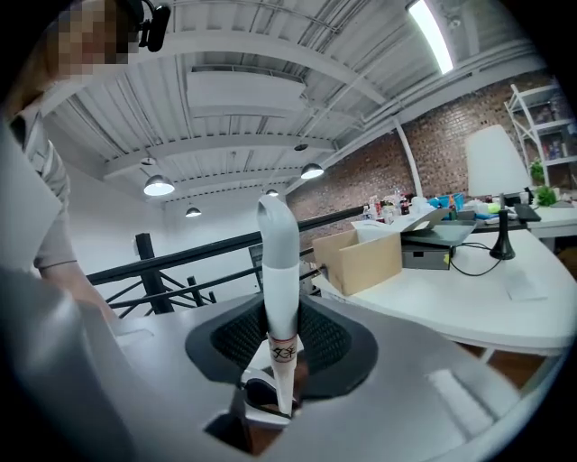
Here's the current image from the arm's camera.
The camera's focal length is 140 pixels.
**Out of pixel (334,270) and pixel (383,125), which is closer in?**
pixel (334,270)

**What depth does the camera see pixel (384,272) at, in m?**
0.34

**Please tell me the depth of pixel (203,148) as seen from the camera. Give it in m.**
2.14

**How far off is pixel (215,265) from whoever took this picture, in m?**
5.26

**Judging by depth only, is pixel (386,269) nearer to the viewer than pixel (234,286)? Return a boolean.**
true

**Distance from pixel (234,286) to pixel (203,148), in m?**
5.37

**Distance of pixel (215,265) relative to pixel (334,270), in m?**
5.95

